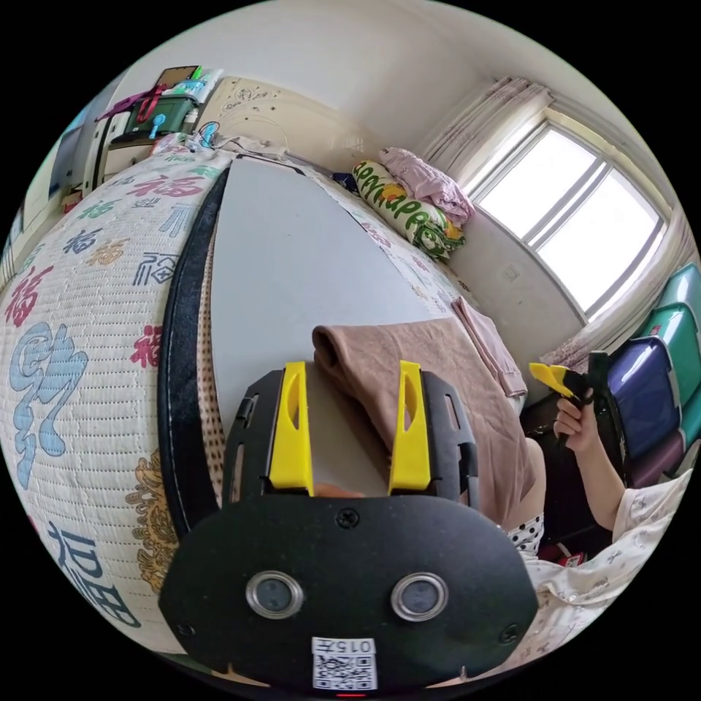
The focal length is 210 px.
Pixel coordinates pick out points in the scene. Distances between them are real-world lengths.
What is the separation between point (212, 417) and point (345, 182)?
2793mm

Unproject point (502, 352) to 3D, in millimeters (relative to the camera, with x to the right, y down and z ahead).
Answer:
(860, -36, 1003)

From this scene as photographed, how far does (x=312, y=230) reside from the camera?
0.60 meters

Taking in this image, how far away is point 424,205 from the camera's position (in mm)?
1499

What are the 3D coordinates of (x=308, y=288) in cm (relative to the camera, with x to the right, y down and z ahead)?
(-9.3, -14.6, 41.0)

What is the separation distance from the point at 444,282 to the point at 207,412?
1.65 metres

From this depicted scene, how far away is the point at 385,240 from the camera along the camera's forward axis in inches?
44.12

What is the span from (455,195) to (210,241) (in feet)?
7.19

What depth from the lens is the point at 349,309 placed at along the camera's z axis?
1.466 ft

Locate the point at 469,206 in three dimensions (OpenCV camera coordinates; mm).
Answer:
(1236, -1605, 1600)

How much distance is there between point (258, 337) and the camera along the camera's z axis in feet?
0.94

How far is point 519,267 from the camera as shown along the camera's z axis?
5.079ft

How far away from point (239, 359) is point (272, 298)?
0.467 ft

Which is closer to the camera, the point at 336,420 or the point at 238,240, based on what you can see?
the point at 336,420

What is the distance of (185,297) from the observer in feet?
0.82

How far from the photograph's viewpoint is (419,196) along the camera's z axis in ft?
4.88

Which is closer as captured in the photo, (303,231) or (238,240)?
(238,240)

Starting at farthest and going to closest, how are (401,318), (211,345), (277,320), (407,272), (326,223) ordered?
(407,272), (326,223), (401,318), (277,320), (211,345)

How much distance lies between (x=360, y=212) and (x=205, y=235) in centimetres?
134.4

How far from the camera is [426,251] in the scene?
1.87 metres

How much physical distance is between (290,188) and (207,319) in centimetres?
101.3

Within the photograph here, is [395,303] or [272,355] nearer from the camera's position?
[272,355]

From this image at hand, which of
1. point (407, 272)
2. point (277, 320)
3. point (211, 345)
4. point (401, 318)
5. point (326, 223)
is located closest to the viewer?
point (211, 345)
